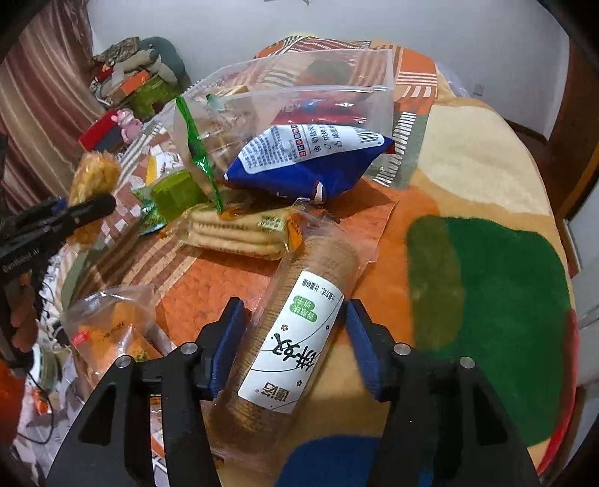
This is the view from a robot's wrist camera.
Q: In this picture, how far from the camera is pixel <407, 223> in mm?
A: It's 142 millimeters away.
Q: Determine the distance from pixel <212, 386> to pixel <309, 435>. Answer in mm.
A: Around 59 millimeters, point to point.
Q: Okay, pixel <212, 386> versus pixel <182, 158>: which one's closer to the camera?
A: Pixel <212, 386> is closest.
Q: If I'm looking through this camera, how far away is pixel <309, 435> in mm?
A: Estimated at 83 millimeters.
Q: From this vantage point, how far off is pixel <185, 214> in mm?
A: Somewhere near 156 millimeters.
